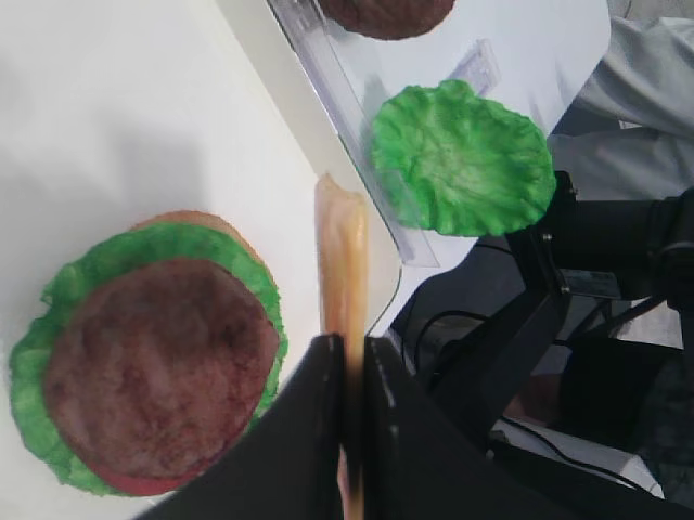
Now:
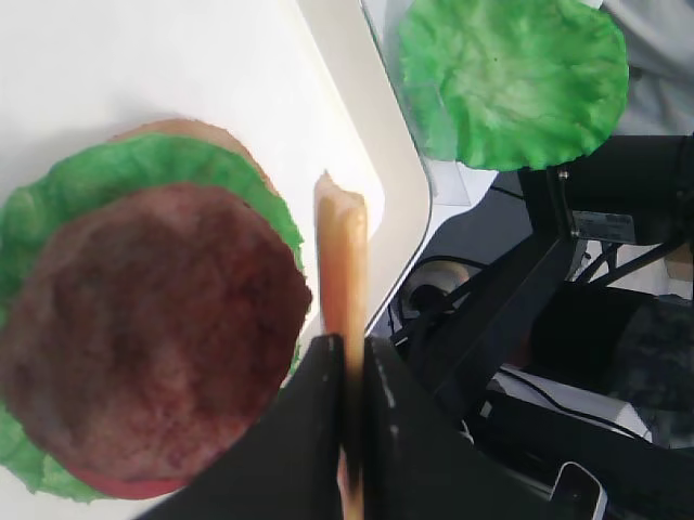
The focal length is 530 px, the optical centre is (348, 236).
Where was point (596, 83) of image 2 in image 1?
[528, 168]
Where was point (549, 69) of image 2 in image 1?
[491, 157]
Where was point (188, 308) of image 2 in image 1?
[178, 348]
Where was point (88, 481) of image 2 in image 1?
[101, 475]
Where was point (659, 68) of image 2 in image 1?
[674, 129]
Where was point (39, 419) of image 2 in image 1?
[69, 423]
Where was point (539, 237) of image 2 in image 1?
[531, 293]
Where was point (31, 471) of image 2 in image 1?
[62, 465]
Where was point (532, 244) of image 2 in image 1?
[526, 299]
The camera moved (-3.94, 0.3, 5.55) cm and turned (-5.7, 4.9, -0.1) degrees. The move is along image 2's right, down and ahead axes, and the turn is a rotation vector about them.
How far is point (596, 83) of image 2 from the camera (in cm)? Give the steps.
In image 1: (528, 168)
Lens distortion: small
With the camera's turn undone = (528, 168) rotated by (5.7, -4.9, 0.1) degrees = (482, 116)
Parallax in x = 482 - 596 = -114 px
Pixels from centre = 482 - 348 = 134 px
Depth = (focal length × move right - pixels from centre × move ahead) / parallax = (530 × (-3.94) - 134 × 5.55) / (-114) = (-2088.2 - 743.7) / (-114) = -2831.9 / (-114) = 24.8 cm
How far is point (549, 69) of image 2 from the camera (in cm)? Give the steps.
In image 1: (491, 157)
Lens distortion: small
With the camera's turn undone = (491, 157) rotated by (5.7, -4.9, 0.1) degrees = (446, 104)
Parallax in x = 446 - 549 = -103 px
Pixels from centre = 446 - 348 = 98 px
Depth = (focal length × move right - pixels from centre × move ahead) / parallax = (530 × (-3.94) - 98 × 5.55) / (-103) = (-2088.2 - 543.9) / (-103) = -2632.1 / (-103) = 25.6 cm
